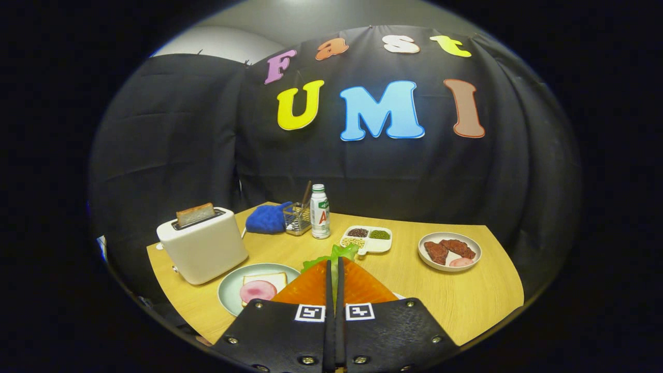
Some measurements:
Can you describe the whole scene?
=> A wooden table holds a white toaster with bread in it, a plate with bread and a pink slice, a white bottle, a divided dish and a bowl of reddish-brown food. A black gripper with orange fingers and printed markers points toward some leafy greens. Behind the table, black curtains carry large colorful letters reading "Fast UMI".
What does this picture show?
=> A gripper reaches over a wooden table set with a toaster, a bottle and several dishes of food, in front of a black curtain with colorful letters on it.
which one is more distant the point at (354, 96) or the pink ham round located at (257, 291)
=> point at (354, 96)
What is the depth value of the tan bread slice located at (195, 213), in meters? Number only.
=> 0.315
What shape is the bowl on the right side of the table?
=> Round and shallow
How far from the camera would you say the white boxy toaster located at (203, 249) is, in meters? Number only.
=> 0.278
